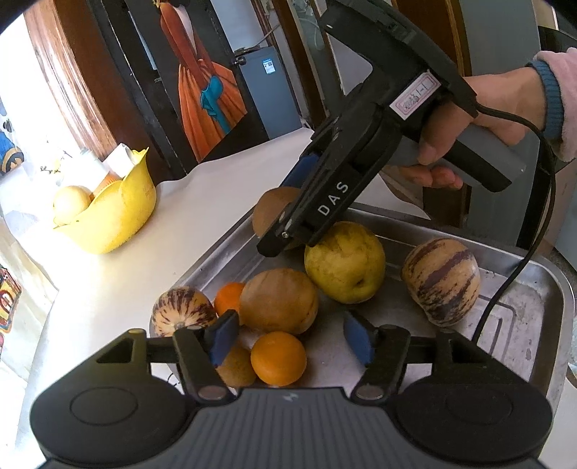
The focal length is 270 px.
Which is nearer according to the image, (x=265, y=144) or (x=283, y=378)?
(x=283, y=378)

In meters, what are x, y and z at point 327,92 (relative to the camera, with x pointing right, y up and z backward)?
(0.305, 1.322, -1.942)

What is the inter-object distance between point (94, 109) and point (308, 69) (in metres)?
1.992

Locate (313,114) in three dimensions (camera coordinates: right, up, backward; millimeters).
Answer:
(193, 1190, -2119)

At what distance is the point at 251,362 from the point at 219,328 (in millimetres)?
46

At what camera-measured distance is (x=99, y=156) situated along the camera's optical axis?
39.9 centimetres

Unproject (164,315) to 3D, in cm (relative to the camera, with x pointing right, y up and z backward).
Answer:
(-8.5, -4.4, -16.2)

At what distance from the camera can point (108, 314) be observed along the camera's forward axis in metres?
0.259

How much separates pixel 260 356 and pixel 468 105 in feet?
0.575

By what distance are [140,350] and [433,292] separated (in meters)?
0.133

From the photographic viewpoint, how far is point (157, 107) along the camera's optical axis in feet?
1.955

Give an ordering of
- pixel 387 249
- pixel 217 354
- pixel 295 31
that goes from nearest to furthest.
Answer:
pixel 217 354 → pixel 387 249 → pixel 295 31

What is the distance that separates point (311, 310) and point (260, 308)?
0.101ft

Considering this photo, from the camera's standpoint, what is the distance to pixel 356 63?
3.469ft

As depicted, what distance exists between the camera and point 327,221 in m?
0.143

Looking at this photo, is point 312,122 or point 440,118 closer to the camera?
point 440,118

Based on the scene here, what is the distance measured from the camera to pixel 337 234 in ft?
0.513

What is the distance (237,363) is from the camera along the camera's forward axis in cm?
15.1

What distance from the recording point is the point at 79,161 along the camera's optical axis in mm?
284

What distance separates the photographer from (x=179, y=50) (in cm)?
66.9

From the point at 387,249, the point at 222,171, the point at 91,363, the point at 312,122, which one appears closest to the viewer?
the point at 91,363

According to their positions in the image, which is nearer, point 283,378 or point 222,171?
point 283,378

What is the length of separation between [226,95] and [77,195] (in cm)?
92.1
